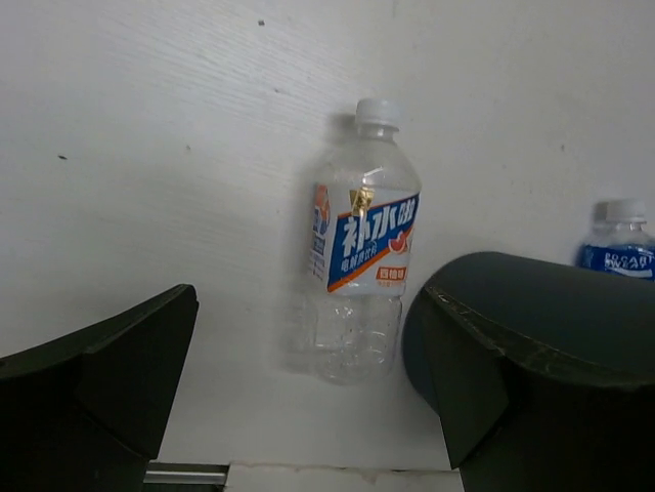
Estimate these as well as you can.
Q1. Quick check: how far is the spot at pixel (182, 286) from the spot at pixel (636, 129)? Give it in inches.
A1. It's about 18.6 in.

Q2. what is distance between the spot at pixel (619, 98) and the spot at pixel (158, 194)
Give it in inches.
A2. It comes to 17.0 in.

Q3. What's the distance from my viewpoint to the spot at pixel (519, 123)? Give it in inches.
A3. I'd estimate 14.0 in.

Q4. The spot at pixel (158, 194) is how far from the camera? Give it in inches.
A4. I'd estimate 10.7 in.

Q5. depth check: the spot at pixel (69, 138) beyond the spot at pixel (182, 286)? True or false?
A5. true

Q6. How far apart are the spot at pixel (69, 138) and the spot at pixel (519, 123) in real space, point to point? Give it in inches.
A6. Roughly 13.9 in.

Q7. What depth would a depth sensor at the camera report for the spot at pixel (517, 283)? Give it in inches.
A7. Approximately 11.0 in.

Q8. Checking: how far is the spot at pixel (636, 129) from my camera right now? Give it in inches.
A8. The depth is 15.9 in.

